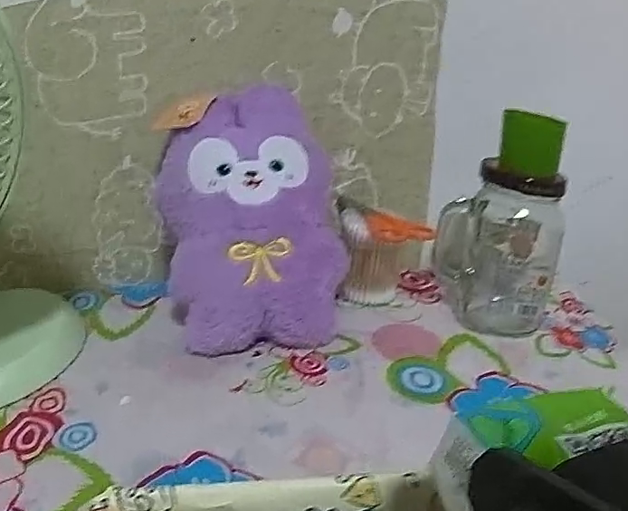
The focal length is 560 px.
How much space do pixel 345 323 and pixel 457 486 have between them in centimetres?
34.1

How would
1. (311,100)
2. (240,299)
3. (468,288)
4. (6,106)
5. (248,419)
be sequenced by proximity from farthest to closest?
1. (311,100)
2. (468,288)
3. (240,299)
4. (248,419)
5. (6,106)

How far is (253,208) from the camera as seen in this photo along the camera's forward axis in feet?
1.327

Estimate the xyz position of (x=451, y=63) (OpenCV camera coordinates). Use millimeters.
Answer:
(128, -189, 503)

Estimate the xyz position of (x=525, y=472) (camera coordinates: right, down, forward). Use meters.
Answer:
(0.041, 0.039, 0.096)

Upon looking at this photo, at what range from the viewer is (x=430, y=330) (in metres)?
0.454

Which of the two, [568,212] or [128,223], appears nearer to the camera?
[128,223]

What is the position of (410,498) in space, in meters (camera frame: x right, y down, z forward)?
(0.033, 0.079, 0.169)

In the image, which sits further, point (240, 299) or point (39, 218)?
point (39, 218)

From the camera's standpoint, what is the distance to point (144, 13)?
17.12 inches

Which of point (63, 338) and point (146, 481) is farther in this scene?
point (63, 338)

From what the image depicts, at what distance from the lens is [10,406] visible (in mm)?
345

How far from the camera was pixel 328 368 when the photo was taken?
39.9 centimetres

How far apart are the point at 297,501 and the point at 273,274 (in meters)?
0.246

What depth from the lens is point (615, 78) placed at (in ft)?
1.748

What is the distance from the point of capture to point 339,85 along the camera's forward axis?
0.495 m

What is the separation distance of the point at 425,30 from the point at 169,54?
0.227 metres

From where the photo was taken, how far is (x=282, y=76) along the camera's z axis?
481 mm

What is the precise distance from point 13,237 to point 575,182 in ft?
1.903

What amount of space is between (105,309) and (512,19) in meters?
0.473

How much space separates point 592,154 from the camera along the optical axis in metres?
0.563

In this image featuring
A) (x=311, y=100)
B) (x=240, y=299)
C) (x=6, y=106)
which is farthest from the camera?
(x=311, y=100)

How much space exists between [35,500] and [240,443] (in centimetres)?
12.9
